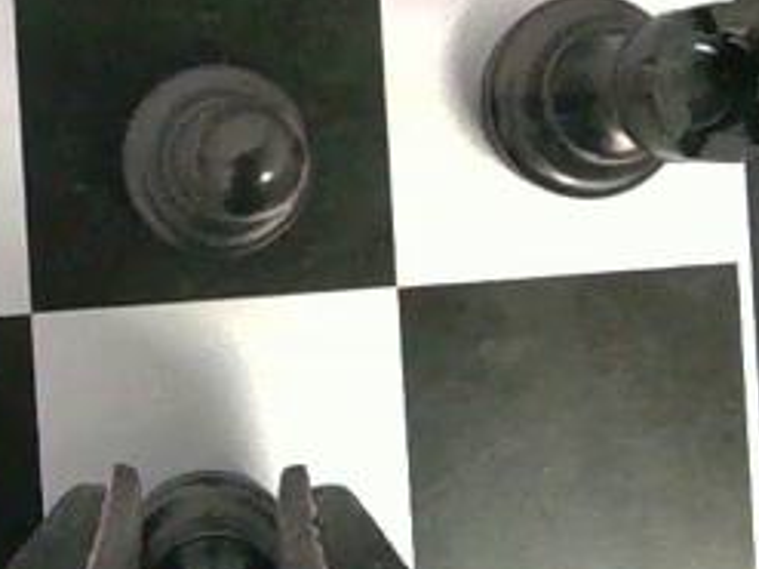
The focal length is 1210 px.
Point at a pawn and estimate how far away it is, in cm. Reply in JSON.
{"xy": [216, 139], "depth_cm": 8.2}
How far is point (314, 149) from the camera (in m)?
0.104
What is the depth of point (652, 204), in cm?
10.7
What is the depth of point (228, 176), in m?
0.081
